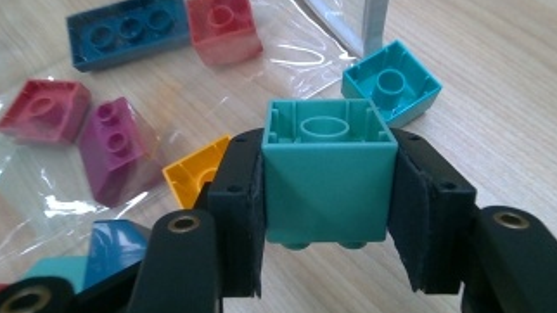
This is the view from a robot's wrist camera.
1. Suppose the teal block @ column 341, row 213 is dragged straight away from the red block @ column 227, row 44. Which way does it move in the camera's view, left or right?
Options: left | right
right
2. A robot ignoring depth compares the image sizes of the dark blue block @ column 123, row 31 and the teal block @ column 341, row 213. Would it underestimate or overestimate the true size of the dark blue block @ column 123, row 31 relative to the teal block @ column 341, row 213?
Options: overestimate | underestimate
underestimate
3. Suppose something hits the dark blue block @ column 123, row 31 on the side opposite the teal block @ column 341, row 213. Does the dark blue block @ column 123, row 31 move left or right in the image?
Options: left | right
right
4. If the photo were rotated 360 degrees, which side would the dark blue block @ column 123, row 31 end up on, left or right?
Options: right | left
left
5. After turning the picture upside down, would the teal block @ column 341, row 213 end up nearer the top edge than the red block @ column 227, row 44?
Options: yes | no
yes
